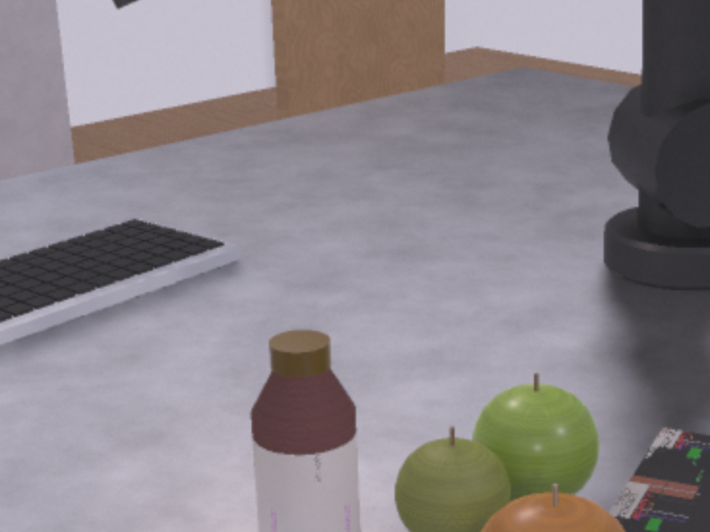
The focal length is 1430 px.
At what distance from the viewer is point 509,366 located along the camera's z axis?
3.176 ft

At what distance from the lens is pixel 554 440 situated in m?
0.746

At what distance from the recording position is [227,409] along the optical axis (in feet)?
3.014

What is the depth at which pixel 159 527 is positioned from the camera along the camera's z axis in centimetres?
77.5

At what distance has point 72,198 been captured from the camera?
1.393 metres

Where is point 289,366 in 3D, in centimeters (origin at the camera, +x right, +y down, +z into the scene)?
(-3.2, 4.8, 68.8)

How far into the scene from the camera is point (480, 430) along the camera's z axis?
2.517 feet

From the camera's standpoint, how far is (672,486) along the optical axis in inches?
30.03

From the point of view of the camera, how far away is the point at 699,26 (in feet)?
3.459

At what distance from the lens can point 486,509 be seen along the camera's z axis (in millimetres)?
714
